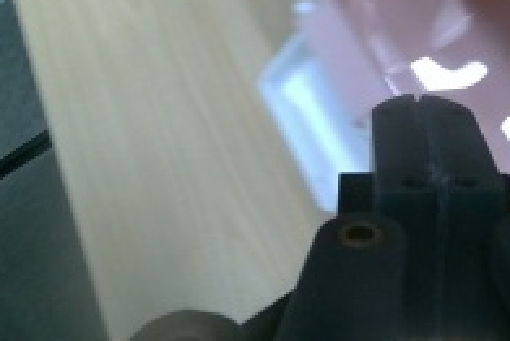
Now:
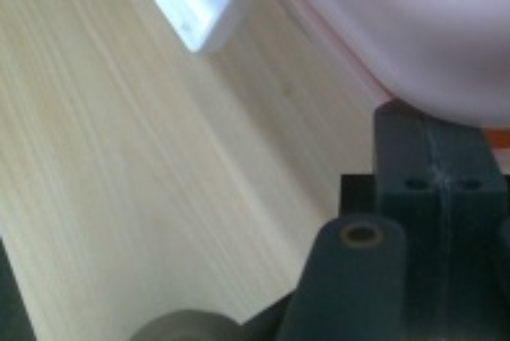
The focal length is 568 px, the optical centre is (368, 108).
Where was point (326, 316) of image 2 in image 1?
on the gripper
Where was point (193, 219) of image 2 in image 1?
hidden
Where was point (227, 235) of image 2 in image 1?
hidden
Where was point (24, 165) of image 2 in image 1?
[125, 228]
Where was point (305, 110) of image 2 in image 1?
hidden
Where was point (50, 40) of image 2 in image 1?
[153, 94]
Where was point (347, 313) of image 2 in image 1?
on the gripper
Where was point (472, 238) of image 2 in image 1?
on the gripper
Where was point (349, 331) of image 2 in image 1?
on the gripper
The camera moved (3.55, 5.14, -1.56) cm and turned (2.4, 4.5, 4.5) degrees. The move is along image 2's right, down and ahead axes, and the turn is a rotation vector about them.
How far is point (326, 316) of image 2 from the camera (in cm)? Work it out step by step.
In image 1: it moves with the camera, so can't triangulate
Depth ~ 5.9 cm
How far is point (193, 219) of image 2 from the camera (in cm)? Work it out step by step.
In image 1: hidden, so can't triangulate
Depth ~ 25.0 cm
